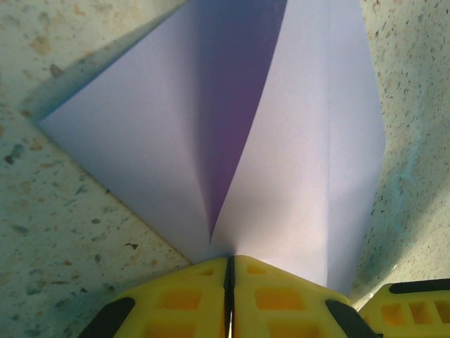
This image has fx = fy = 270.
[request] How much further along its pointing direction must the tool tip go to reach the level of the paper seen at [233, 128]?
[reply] Along the gripper's pointing direction, the paper seen at [233, 128] lies ahead of the fingertips by 0.7 cm.
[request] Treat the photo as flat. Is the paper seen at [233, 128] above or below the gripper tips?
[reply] In the photo, the paper seen at [233, 128] is above the gripper tips.
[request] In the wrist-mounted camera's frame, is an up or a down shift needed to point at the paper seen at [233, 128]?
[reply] Per the wrist feed, pointing the jaws at the paper seen at [233, 128] needs a move up.
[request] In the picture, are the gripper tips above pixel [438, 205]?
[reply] No.
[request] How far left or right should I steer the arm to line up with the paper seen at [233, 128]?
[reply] With respect to the gripper tips, the lateral displacement of the paper seen at [233, 128] is 0.1 cm to the right.
